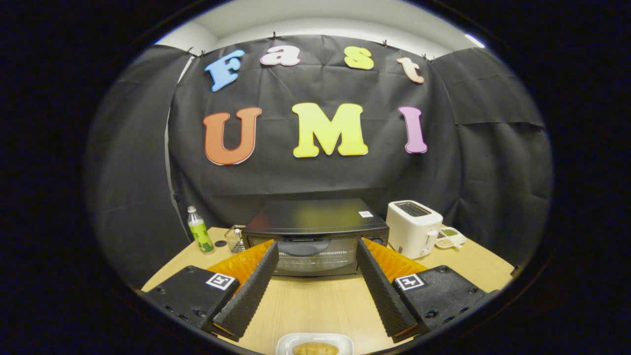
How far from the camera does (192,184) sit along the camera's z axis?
649 mm

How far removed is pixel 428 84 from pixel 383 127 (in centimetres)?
60.1

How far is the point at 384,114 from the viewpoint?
72.2cm

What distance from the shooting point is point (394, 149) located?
71.8 cm

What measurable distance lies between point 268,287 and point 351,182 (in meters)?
0.572

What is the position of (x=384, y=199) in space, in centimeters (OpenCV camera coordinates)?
(31.9, 8.9, 74.3)

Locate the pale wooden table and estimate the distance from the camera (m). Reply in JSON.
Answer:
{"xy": [315, 301], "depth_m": 0.285}

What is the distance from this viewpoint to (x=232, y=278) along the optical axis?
0.067 metres

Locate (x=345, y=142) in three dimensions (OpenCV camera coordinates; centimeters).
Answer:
(12.3, -21.8, 71.4)

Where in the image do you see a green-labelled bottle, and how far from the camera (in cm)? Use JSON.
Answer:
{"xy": [199, 236], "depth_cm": 40.8}

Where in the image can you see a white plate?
[340, 340]

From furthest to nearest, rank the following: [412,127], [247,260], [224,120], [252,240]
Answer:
[412,127] → [224,120] → [252,240] → [247,260]

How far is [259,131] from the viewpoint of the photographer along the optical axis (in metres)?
0.676

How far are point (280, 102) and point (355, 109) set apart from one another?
0.372 metres

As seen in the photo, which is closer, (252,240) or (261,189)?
(252,240)

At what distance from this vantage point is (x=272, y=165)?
0.689 metres

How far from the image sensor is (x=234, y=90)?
0.638 meters

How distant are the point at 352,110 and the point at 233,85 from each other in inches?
26.61

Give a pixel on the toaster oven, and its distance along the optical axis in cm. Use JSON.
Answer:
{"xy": [314, 231], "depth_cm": 31.5}

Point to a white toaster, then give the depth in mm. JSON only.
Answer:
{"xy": [413, 228], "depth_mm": 374}

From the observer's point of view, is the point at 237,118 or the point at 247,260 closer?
the point at 247,260

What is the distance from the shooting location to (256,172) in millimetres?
682
